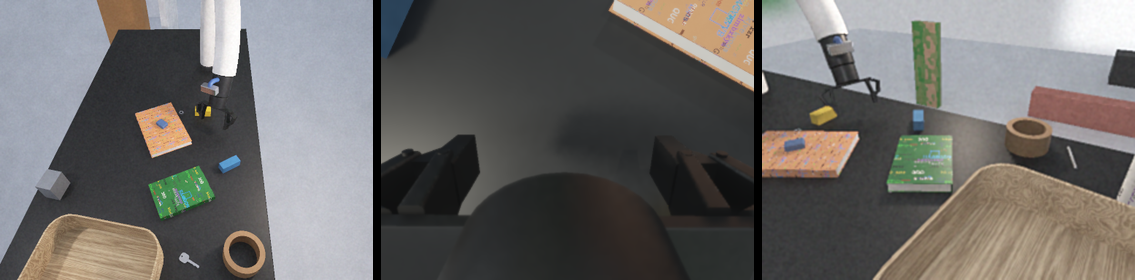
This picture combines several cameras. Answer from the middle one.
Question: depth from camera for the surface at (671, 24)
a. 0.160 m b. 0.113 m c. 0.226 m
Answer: a

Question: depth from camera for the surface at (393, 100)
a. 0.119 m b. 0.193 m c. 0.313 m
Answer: b

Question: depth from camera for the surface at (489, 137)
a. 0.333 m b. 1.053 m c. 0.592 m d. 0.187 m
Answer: d

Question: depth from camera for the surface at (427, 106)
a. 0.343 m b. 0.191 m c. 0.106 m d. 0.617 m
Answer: b

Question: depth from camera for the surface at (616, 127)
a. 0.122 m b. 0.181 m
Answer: b

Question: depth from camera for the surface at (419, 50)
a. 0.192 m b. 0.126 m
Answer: a

